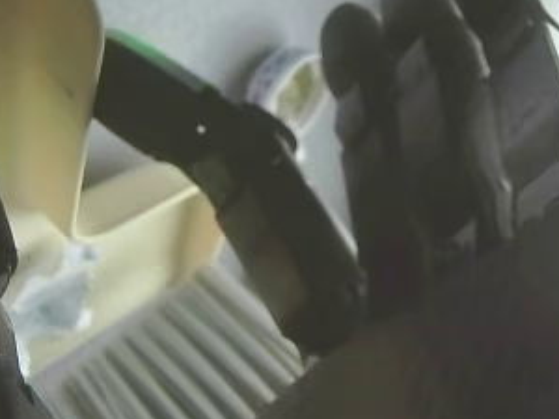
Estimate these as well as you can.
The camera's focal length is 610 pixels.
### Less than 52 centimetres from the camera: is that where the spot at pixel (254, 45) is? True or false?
True

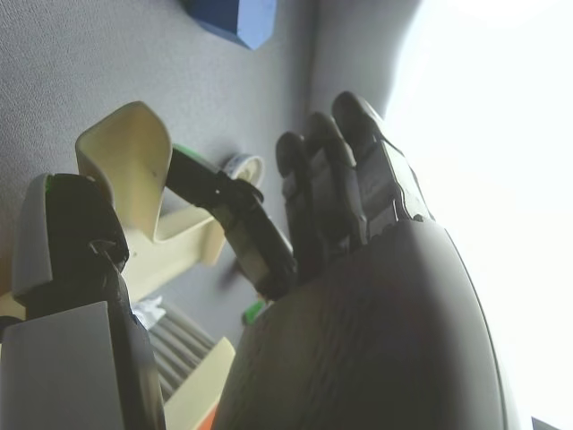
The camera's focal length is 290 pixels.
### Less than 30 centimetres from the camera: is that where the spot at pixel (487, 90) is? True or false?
True

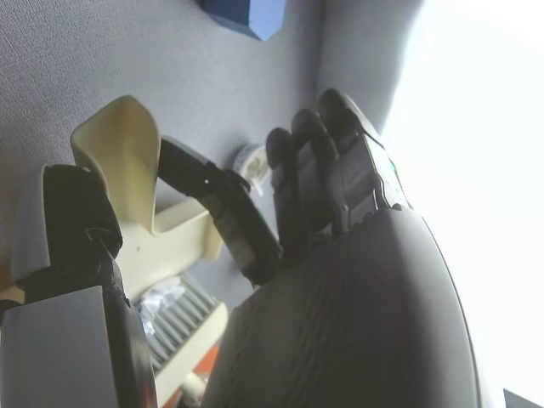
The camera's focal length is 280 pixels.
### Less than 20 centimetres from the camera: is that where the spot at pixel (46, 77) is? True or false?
True

